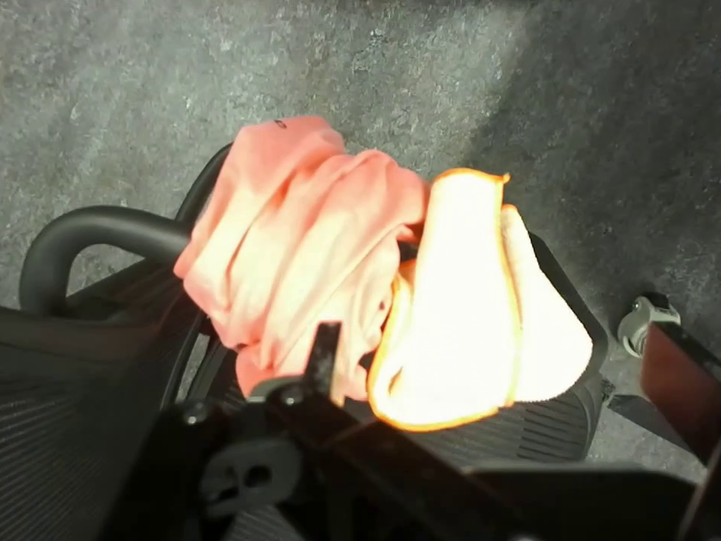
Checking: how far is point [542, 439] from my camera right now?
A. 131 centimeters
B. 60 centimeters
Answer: B
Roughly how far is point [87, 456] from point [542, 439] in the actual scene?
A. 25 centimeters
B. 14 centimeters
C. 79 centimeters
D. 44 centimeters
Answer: D
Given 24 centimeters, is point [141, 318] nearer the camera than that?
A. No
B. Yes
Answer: A
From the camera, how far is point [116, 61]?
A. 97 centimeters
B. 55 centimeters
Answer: A
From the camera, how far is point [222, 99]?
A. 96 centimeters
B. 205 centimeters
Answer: A
